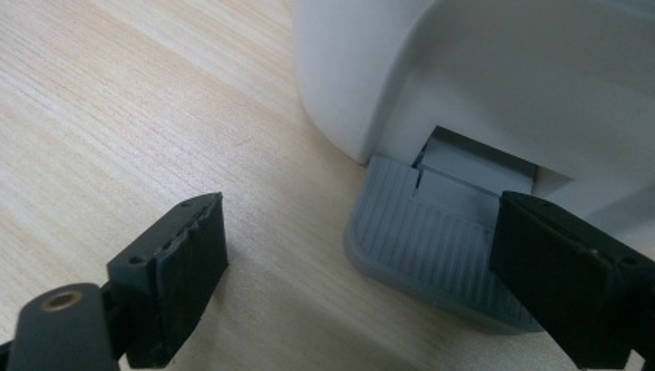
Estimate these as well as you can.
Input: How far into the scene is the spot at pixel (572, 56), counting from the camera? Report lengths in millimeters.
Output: Roughly 63 mm.
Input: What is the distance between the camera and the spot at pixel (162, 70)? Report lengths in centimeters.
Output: I'd estimate 13.5 cm.
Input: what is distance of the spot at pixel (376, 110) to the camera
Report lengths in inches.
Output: Close to 3.7 in.
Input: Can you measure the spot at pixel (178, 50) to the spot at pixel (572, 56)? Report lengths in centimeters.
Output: Straight line: 13.8 cm.
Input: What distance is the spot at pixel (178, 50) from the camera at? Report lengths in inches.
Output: It's about 5.6 in away.
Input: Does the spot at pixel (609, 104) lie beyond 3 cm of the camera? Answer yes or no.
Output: Yes.
